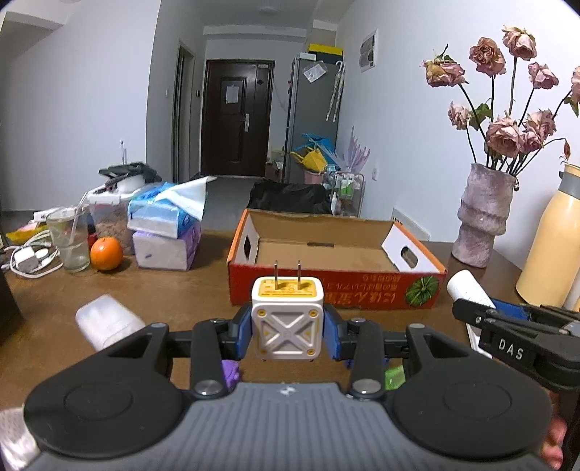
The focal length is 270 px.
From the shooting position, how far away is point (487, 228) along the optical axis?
49.6cm

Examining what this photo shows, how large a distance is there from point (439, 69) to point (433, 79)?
0.82 inches

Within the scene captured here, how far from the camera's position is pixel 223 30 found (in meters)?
3.333

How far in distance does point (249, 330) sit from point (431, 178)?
1301 mm

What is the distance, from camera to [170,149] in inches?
119.96

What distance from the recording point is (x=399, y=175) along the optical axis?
1.490m

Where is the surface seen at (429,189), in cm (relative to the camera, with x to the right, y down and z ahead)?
(69.0, -25.5, 118.4)

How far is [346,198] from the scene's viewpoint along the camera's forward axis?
1.974 m

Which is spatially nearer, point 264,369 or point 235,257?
point 264,369

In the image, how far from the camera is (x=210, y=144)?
4.340m

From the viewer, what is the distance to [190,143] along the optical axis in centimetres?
377.1

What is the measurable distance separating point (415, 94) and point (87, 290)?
1.647 meters

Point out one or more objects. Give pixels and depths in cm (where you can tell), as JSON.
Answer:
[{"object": "glass", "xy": [70, 239]}, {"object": "translucent container", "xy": [105, 321], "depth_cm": 25.3}, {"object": "open red cardboard box", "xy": [337, 290], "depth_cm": 36.7}]

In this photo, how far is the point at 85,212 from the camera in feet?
1.313

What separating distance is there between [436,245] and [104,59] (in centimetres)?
315.9

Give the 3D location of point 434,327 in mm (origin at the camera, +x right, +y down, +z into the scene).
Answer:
(221, 129, 353)

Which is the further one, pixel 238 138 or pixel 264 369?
pixel 238 138

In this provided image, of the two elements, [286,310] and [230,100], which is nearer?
[286,310]
